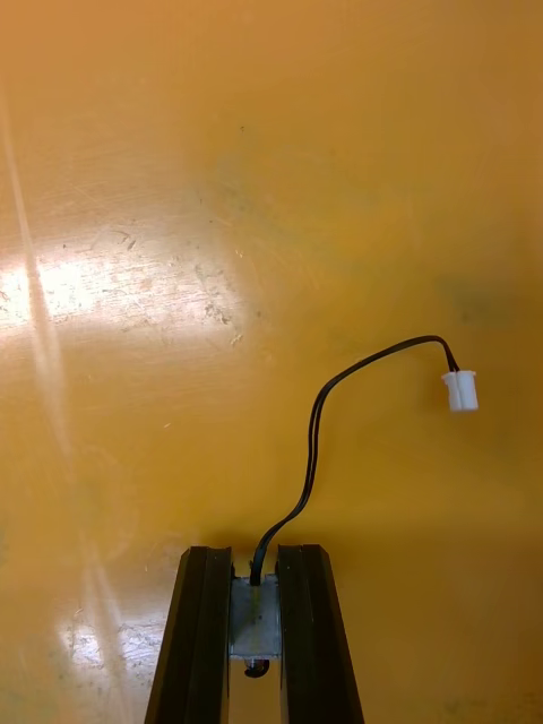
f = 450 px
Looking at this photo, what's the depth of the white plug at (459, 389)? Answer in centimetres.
The white plug at (459, 389) sits 10 centimetres from the camera.
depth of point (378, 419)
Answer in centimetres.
From the lens, point (378, 419) is about 10 centimetres away.
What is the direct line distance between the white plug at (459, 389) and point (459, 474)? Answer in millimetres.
In the real scene, the white plug at (459, 389) and point (459, 474) are separated by 21 millimetres, point to point.
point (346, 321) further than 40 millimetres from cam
yes
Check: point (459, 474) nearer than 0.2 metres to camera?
yes
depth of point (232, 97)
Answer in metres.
Relative to the camera, point (232, 97) sits at a depth of 0.10 metres.
